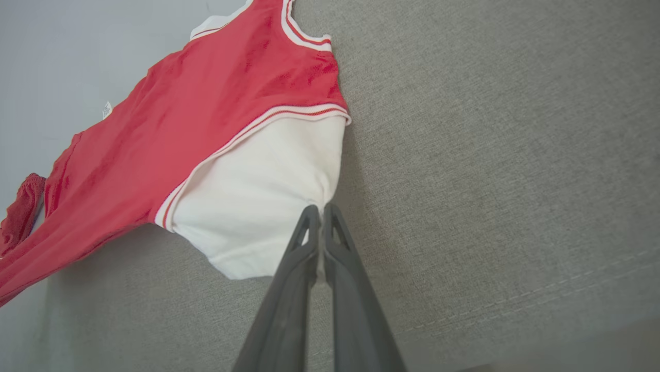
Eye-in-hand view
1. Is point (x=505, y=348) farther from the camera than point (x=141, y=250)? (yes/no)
No
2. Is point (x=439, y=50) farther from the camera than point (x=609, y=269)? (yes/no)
Yes
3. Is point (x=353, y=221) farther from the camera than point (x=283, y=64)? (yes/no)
No
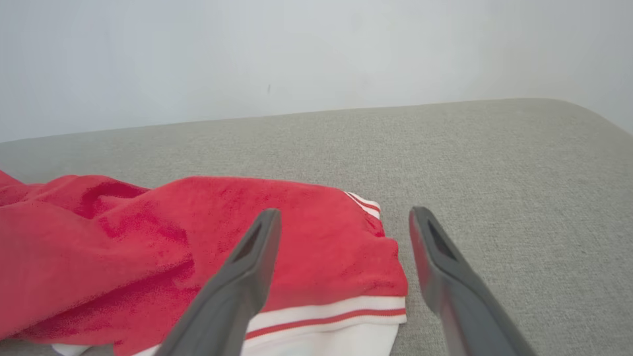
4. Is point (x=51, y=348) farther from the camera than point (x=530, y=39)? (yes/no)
No
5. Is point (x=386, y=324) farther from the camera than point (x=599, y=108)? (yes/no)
No
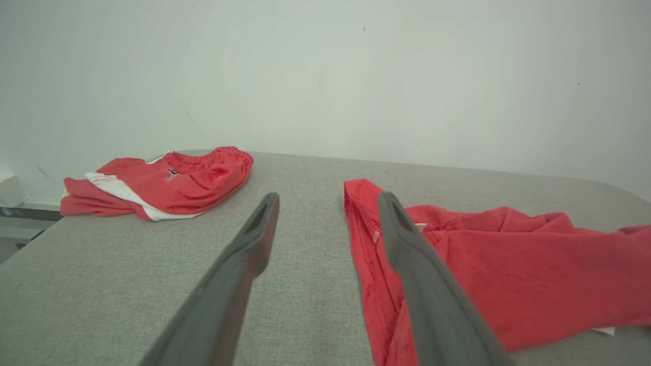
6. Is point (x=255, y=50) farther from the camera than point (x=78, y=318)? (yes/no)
Yes
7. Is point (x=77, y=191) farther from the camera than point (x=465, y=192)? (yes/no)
No
